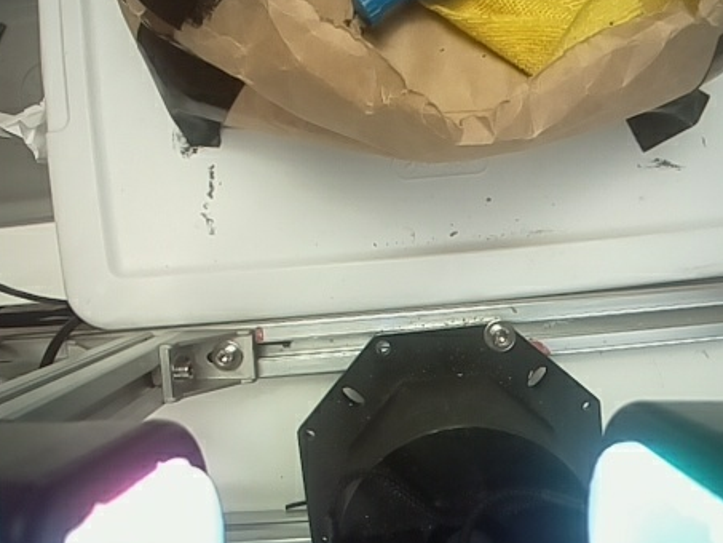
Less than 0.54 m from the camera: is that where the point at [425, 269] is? yes
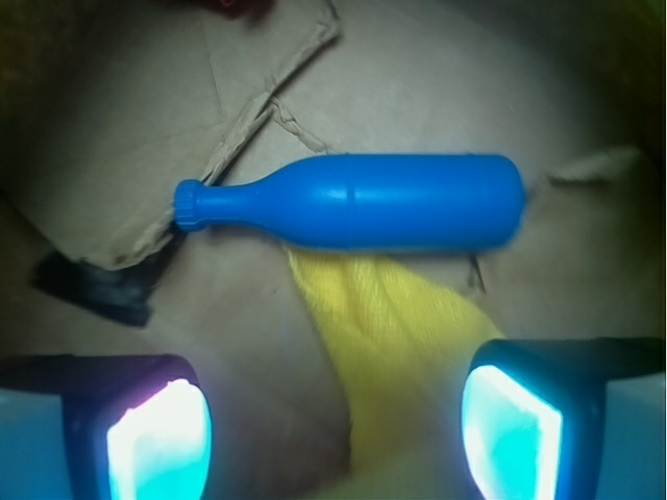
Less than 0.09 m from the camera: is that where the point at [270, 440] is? no
